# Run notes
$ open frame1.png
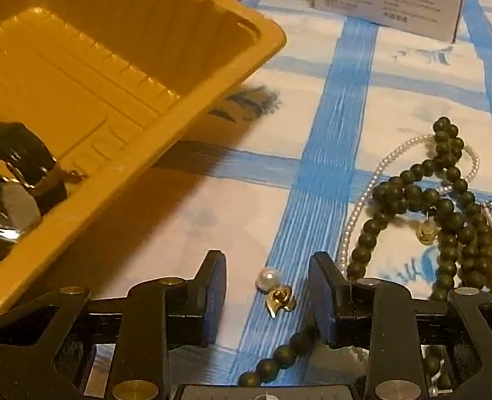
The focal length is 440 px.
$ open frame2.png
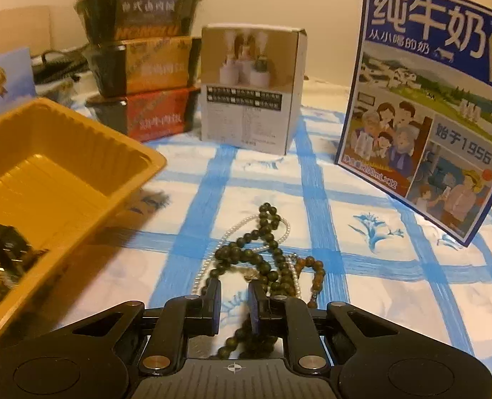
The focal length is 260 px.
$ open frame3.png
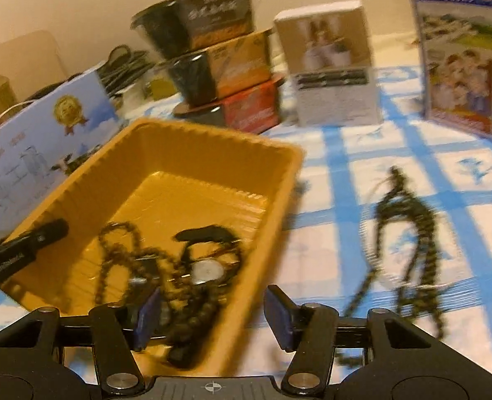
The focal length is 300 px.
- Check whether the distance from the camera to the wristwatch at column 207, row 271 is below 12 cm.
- No
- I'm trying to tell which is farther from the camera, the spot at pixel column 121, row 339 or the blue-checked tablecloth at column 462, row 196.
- The blue-checked tablecloth at column 462, row 196, by depth.
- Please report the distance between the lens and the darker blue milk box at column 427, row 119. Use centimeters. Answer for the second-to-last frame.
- I'd say 24.4 cm.
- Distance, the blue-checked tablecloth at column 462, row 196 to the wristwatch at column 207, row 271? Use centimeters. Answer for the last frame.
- Around 26.9 cm, point to point.
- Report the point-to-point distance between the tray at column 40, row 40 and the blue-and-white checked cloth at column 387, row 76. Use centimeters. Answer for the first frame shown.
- 24.0 cm
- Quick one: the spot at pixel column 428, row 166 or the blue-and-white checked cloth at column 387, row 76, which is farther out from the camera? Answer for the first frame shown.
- The blue-and-white checked cloth at column 387, row 76 is farther.
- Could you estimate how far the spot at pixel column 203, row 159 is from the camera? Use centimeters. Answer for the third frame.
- Looks like 36.3 cm.
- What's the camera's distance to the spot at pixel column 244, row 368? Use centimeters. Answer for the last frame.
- That's 19.2 cm.
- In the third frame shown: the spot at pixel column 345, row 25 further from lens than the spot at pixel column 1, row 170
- Yes
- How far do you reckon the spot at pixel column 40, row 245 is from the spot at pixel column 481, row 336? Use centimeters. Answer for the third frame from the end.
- Around 12.0 cm, point to point.
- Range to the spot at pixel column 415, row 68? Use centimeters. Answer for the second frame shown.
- Looks like 23.2 cm.
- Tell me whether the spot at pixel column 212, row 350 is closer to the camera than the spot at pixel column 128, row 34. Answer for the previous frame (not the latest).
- Yes
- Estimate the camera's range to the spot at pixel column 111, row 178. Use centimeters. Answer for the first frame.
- Estimated at 14.8 cm.
